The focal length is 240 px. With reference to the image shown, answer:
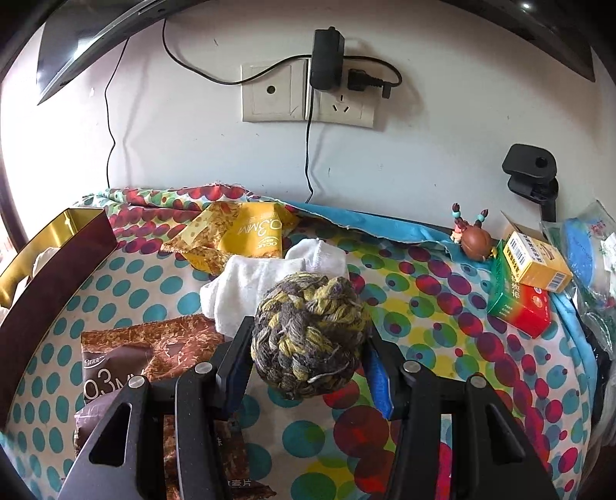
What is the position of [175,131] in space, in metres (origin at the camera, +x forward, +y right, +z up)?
(0.284, -0.203, 0.199)

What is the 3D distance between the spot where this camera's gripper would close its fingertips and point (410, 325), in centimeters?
9.3

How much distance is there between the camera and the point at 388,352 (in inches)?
3.36

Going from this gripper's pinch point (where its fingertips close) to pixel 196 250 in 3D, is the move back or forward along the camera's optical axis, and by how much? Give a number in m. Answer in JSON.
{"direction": "forward", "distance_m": 0.051}

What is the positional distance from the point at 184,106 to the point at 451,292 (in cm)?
41.3

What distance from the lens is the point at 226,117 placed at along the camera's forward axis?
0.27 m

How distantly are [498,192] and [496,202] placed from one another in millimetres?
16

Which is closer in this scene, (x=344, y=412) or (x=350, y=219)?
(x=344, y=412)

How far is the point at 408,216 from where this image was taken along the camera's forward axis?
1.014ft

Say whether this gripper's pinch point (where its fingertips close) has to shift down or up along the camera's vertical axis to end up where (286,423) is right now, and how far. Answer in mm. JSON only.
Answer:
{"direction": "down", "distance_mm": 59}

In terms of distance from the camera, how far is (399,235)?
26.1 centimetres

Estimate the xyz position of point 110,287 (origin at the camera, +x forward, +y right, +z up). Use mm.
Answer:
(186, -209, -29)

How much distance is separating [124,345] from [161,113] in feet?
1.12

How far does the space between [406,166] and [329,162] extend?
3.95 inches

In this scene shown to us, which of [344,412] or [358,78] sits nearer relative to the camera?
[344,412]

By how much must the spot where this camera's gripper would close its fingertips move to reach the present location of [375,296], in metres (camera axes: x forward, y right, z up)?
(0.066, 0.058, 0.006)

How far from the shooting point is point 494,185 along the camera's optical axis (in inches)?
9.67

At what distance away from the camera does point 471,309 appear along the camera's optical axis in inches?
7.14

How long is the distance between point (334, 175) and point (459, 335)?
0.785 feet

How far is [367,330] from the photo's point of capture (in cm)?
9.5

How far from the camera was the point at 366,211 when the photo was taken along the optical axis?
0.32 meters

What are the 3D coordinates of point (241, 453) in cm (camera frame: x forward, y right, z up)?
(7.5, -2.9, -8.4)

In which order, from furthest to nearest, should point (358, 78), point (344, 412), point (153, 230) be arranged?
point (153, 230)
point (358, 78)
point (344, 412)

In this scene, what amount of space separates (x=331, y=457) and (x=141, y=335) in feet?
0.48

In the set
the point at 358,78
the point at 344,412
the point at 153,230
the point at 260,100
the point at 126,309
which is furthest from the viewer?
the point at 153,230

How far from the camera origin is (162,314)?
17.0cm

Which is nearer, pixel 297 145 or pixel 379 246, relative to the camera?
pixel 379 246
